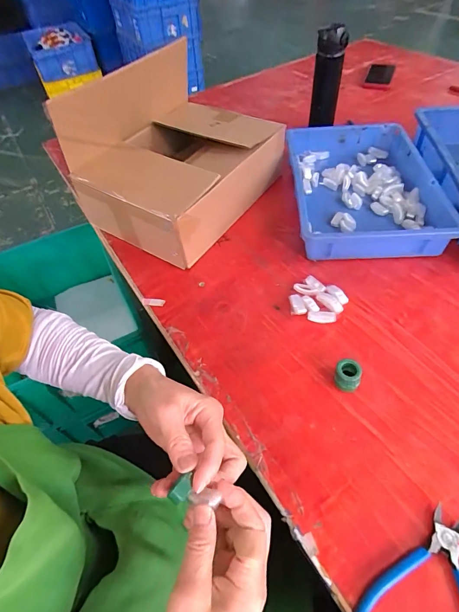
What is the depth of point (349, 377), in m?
0.425
